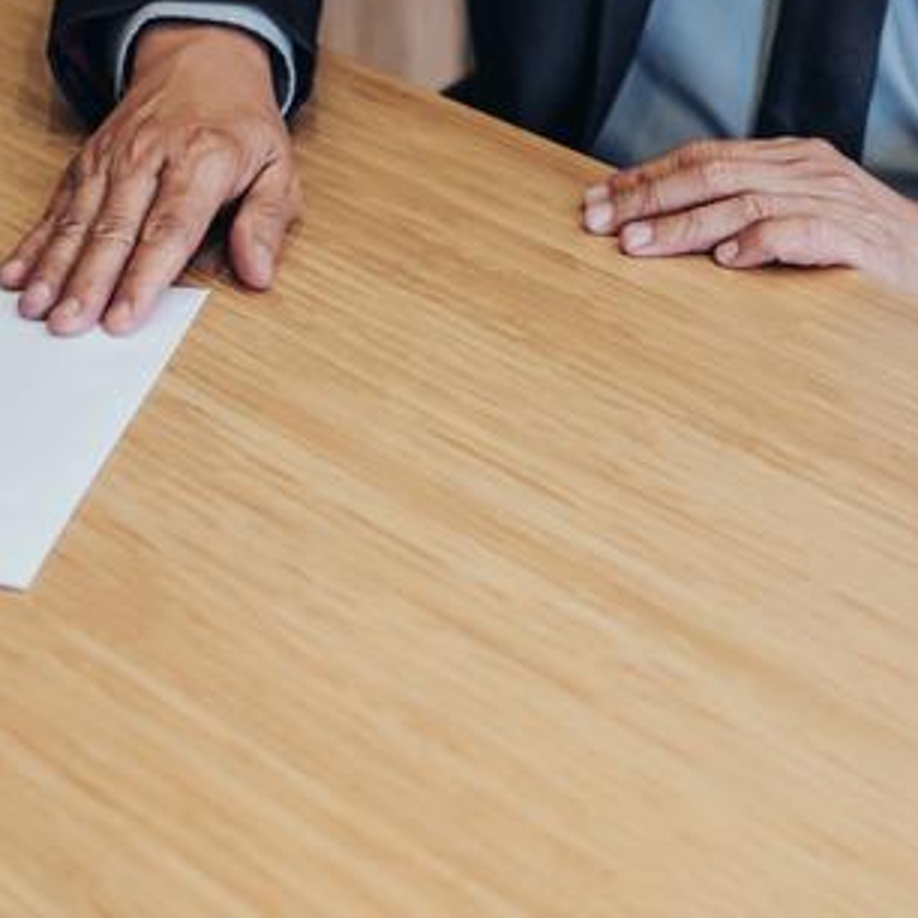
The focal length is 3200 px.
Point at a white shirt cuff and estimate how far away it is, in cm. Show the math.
Location: (217, 19)
Edge pixels: (124, 25), (292, 52)
Apparent size = √((292 - 124)² + (52 - 25)²) = 170 px
True size ≈ 7.7 cm
Depth = focal length × true size / apparent size = 3200 × 7.7 / 170 = 144.9 cm
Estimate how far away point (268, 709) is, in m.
1.10
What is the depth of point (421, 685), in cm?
111.3
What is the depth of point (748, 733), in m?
1.10
